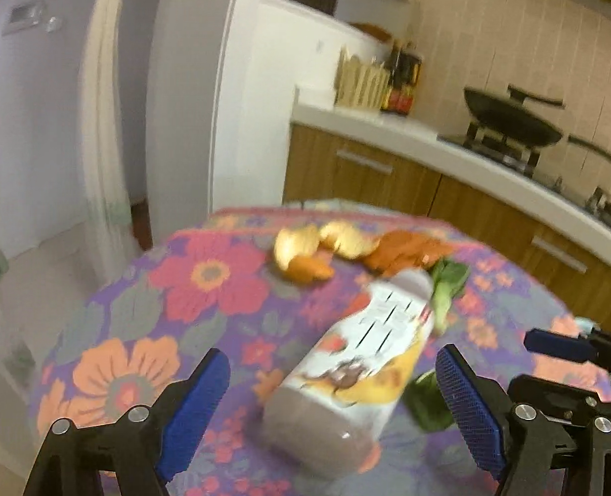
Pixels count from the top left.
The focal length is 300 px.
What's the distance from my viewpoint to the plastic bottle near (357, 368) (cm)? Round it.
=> ~15 cm.
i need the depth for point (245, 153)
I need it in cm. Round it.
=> ~66 cm.
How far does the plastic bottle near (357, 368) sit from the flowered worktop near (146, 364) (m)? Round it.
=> ~0.16 m.
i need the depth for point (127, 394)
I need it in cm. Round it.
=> ~17 cm.
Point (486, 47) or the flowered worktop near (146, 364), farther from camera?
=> Point (486, 47).
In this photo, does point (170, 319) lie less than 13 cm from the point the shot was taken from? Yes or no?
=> No.
